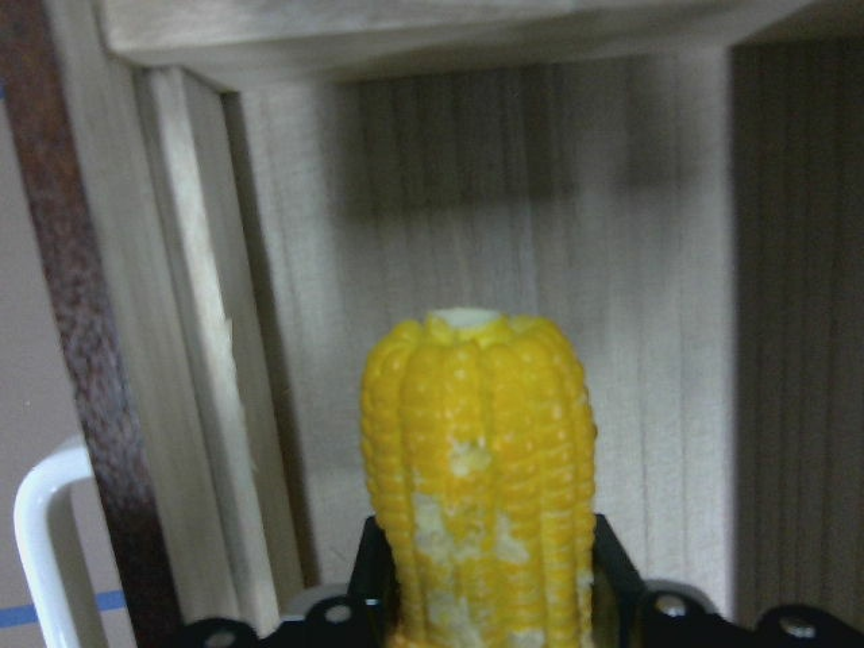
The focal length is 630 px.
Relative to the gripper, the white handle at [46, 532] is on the left.
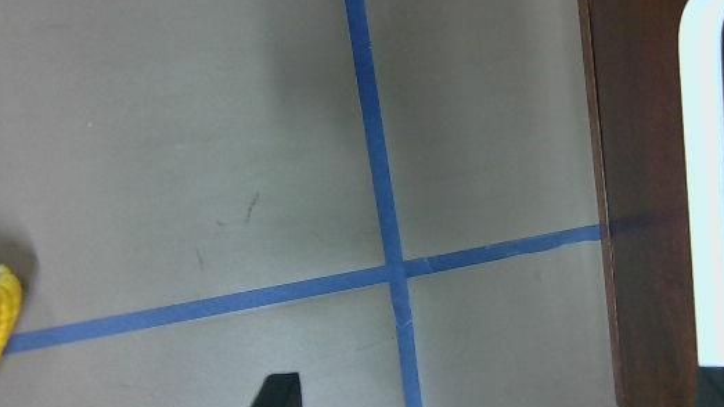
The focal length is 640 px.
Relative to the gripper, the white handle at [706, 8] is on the right.
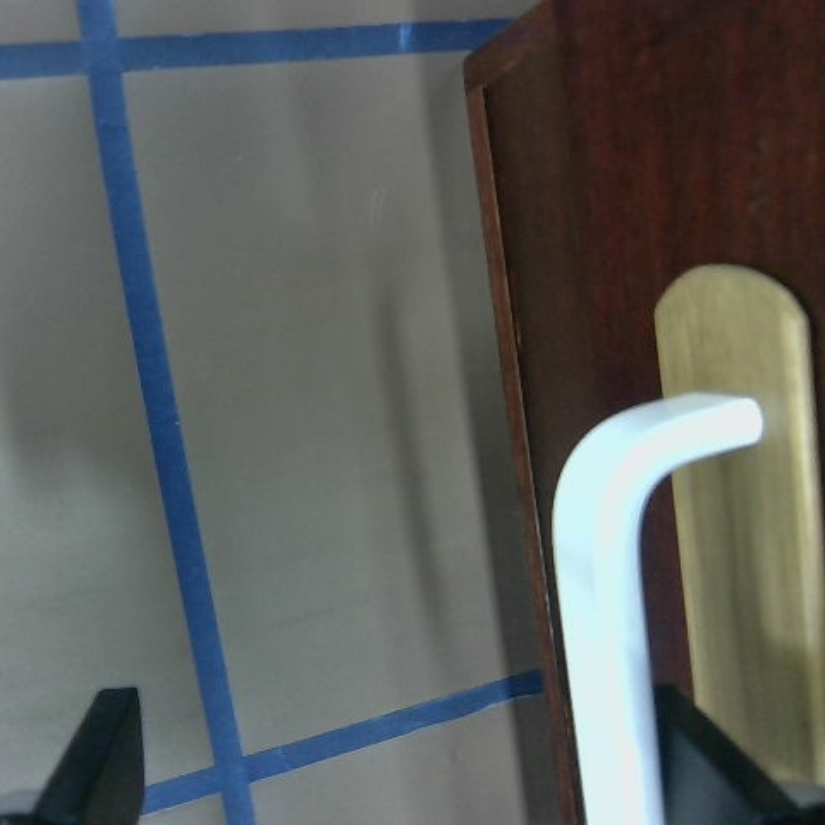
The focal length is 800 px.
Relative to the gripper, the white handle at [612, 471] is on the right.
